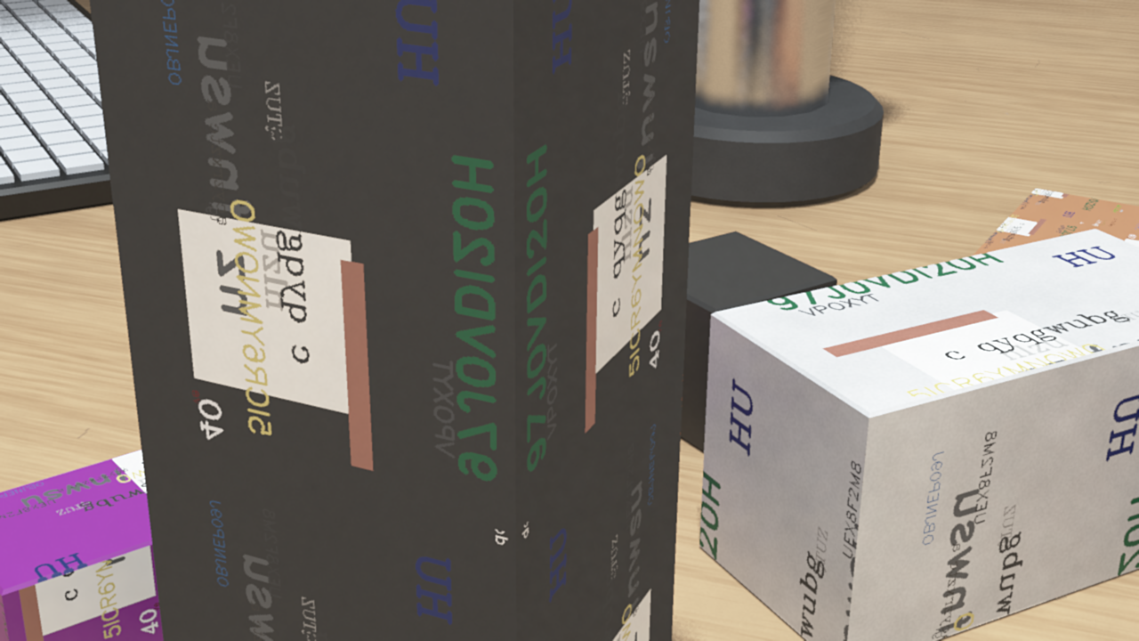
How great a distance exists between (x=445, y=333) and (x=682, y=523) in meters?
0.224

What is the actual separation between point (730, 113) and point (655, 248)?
429 mm

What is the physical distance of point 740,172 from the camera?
0.679 metres

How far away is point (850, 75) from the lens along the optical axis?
2.936 feet

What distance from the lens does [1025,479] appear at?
388 mm

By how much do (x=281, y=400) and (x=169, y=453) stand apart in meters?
0.029

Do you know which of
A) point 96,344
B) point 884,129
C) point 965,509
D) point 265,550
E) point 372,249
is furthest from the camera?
point 884,129

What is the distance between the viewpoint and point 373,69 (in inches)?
8.78

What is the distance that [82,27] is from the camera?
91.1 centimetres

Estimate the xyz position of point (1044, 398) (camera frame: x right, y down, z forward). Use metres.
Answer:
(0.115, 0.019, 0.380)

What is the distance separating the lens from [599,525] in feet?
0.912

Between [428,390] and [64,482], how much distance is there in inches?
7.08

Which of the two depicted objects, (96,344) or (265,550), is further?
(96,344)

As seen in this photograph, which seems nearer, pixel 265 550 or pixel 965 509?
pixel 265 550

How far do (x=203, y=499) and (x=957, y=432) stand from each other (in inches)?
7.25

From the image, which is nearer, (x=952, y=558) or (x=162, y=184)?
(x=162, y=184)

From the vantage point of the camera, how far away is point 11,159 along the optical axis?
0.686 m

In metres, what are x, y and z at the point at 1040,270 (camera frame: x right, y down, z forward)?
(0.131, -0.014, 0.433)

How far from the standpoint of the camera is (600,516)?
0.278 metres

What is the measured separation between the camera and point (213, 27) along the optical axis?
0.761ft

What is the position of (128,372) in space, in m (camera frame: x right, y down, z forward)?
(-0.150, 0.018, 0.532)

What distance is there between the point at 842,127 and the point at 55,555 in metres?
0.429

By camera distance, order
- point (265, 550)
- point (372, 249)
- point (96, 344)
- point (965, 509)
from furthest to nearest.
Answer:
point (96, 344), point (965, 509), point (265, 550), point (372, 249)
